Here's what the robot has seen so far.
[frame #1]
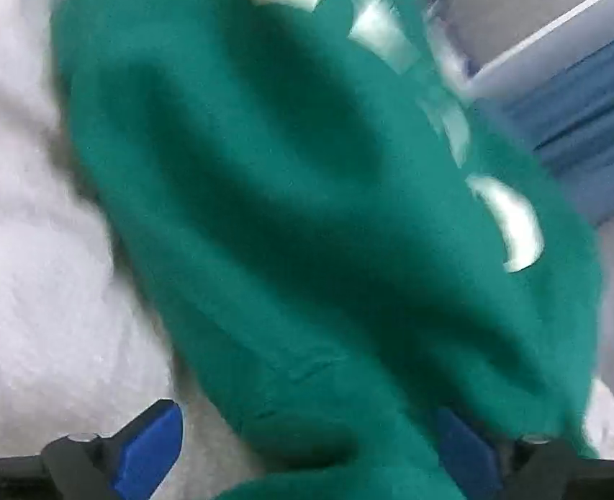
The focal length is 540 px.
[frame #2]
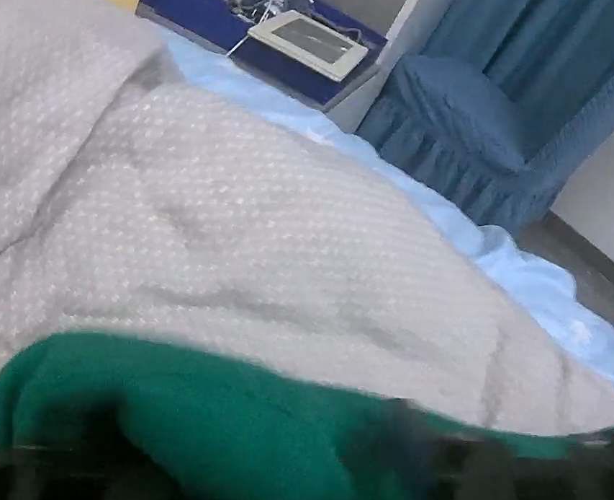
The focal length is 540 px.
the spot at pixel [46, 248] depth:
7.1 inches
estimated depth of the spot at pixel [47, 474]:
3.0 inches
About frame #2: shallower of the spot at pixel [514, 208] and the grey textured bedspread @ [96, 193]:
the grey textured bedspread @ [96, 193]
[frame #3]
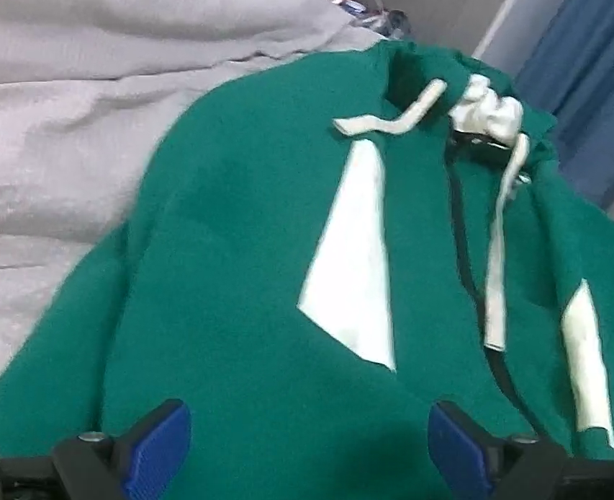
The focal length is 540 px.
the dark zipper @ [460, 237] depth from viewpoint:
17.6 inches
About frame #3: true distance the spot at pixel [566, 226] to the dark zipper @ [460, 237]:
3.8 inches
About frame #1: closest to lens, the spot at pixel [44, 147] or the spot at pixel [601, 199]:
the spot at pixel [44, 147]
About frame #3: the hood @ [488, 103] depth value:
24.3 inches
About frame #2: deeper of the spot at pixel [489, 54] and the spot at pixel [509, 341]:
the spot at pixel [489, 54]
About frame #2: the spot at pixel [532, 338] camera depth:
10.5 inches
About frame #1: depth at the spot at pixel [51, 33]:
8.2 inches
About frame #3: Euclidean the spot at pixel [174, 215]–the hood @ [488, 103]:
19.9 inches
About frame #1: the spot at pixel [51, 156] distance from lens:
7.7 inches
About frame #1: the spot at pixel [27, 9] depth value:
7.9 inches
